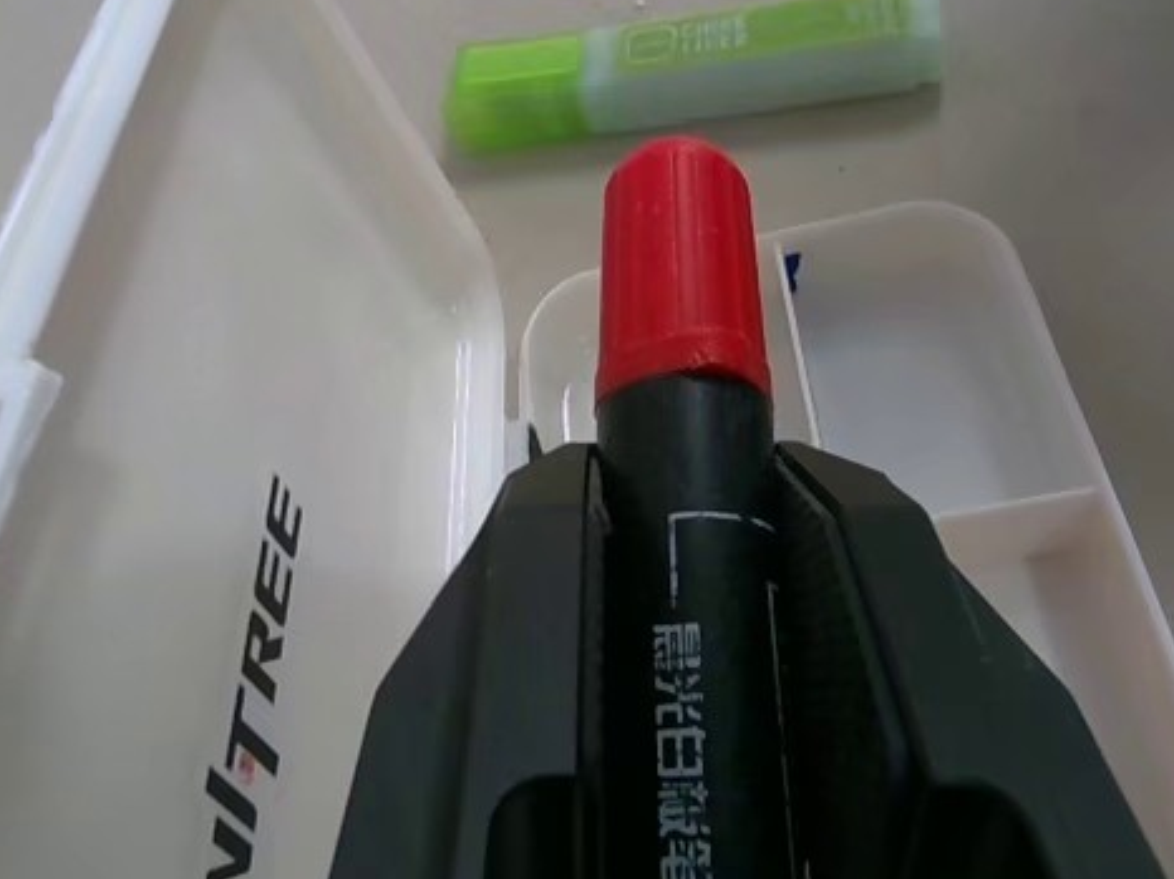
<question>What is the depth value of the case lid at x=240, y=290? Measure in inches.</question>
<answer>About 5.2in.</answer>
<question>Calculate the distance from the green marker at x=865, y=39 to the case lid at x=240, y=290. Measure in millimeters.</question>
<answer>About 148mm.</answer>
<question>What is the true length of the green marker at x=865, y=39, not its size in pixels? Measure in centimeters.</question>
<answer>About 11.6cm.</answer>
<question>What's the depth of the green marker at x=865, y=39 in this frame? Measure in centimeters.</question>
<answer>About 21.4cm.</answer>
